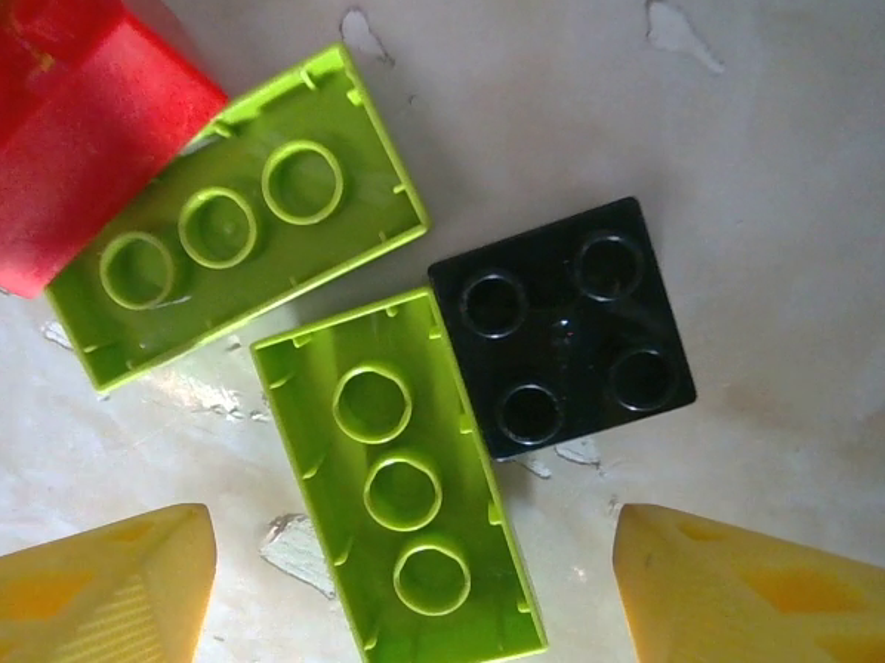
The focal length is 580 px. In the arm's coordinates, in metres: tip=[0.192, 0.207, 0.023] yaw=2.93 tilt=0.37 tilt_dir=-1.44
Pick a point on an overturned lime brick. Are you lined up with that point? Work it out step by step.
Overturned lime brick: pixel (400, 487)
Spot straight below the gripper: (418, 520)
Gap right in the image ≈ -0.004 m
Gap up in the image ≈ 0.004 m
Image right, in the arm's axes = (cos(yaw), sin(yaw)) = (cos(2.93), sin(2.93)) = (-0.978, 0.210)
Image up, in the arm's axes = (-sin(yaw), cos(yaw)) = (-0.210, -0.978)
Move = gap right × image right + gap up × image up = -0.004 × (-0.978, 0.210) + 0.004 × (-0.210, -0.978) = (0.003, -0.005) m
Target = tip + move = (0.192, 0.207) + (0.003, -0.005) = (0.195, 0.202) m
Distance to move = √(0.003² + (-0.005)²) = 0.006 m
Lined up (within 0.02 m)? 0.006 < 0.02, so yes
